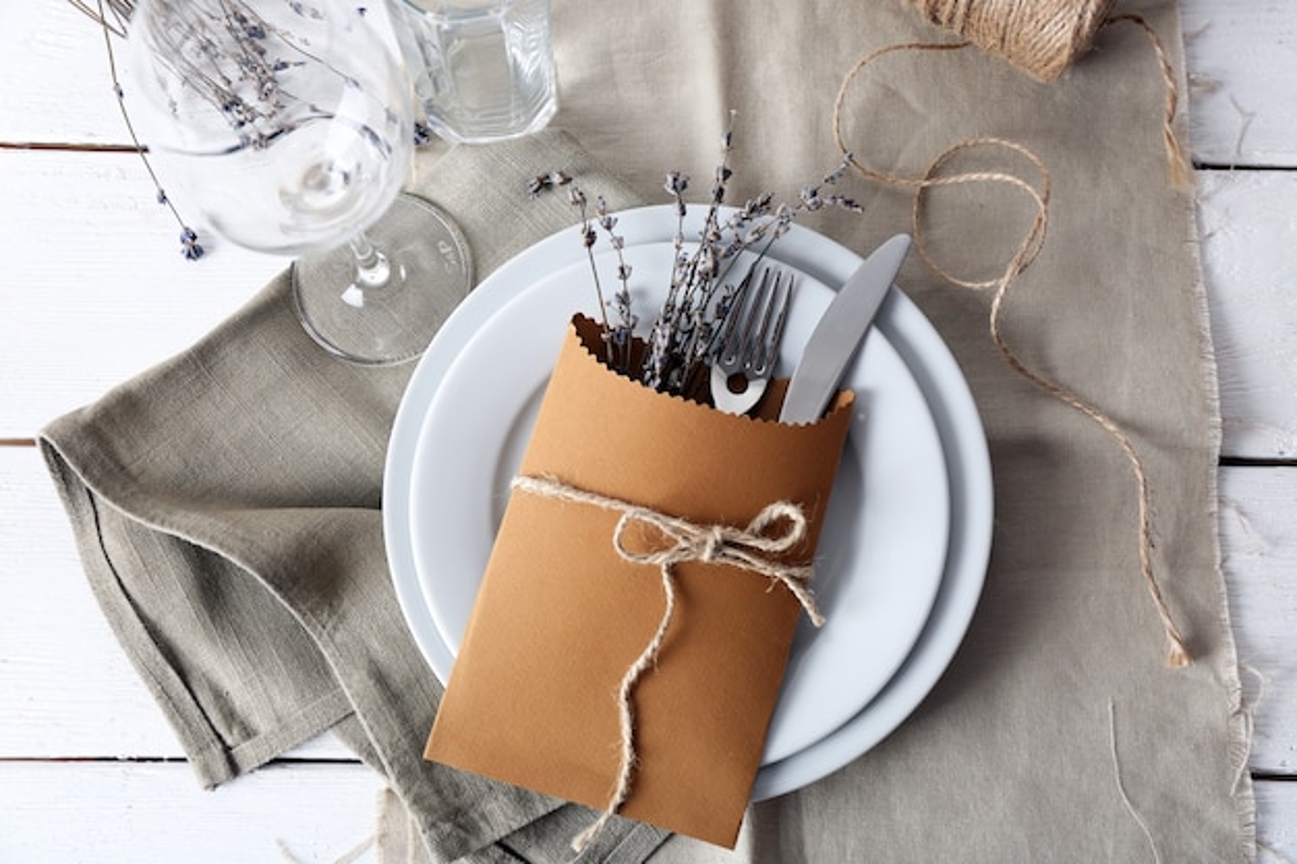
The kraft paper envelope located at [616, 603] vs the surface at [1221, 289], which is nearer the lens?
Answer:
The kraft paper envelope located at [616, 603].
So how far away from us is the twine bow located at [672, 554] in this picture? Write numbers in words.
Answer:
Seven hundred thirty millimetres.
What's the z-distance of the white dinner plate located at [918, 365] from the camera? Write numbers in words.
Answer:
Seven hundred eighty-nine millimetres.
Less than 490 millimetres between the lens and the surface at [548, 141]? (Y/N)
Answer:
N.
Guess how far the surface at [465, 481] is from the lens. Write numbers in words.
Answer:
Seven hundred eighty-three millimetres.
